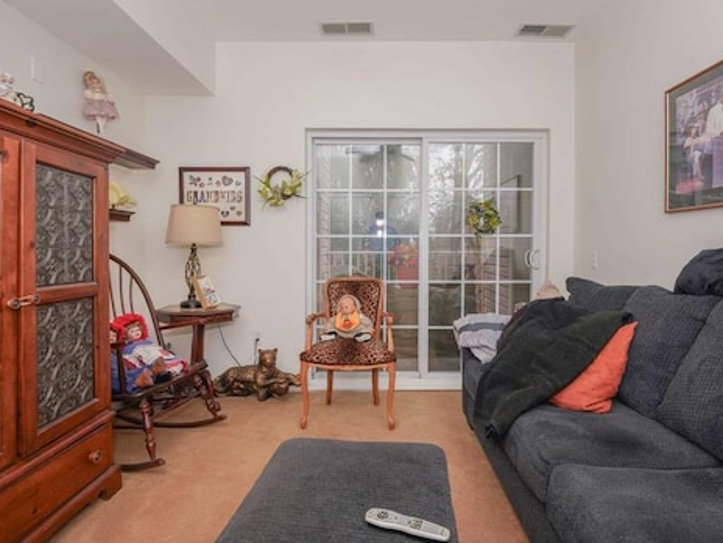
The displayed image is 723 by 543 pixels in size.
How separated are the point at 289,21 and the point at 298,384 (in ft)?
8.87

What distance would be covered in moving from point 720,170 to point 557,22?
1738 millimetres

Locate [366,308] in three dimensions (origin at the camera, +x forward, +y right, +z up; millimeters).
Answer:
(3115, 48, -268)

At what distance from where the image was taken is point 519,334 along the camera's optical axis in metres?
2.00

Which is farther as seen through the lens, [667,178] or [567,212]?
[567,212]

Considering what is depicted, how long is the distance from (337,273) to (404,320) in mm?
687

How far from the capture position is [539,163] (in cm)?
334

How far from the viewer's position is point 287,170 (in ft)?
10.9

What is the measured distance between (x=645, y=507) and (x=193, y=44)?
3459mm

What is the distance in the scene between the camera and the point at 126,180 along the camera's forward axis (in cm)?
320

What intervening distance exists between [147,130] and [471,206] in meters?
2.67

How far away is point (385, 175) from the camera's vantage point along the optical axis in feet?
11.3

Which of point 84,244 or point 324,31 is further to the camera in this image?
point 324,31

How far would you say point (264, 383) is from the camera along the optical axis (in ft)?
10.4

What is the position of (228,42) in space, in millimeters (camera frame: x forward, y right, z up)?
(3292, -1044, 1807)

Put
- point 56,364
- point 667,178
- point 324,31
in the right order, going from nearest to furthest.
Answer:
1. point 56,364
2. point 667,178
3. point 324,31

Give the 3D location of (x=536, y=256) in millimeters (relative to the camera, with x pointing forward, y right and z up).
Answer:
(3353, 1443, 124)

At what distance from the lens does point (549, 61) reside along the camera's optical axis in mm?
3189

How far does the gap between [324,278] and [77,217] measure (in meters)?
1.97

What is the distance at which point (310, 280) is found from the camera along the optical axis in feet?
11.4

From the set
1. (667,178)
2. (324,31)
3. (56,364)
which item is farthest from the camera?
(324,31)

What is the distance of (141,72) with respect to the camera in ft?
9.64

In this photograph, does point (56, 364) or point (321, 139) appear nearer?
point (56, 364)
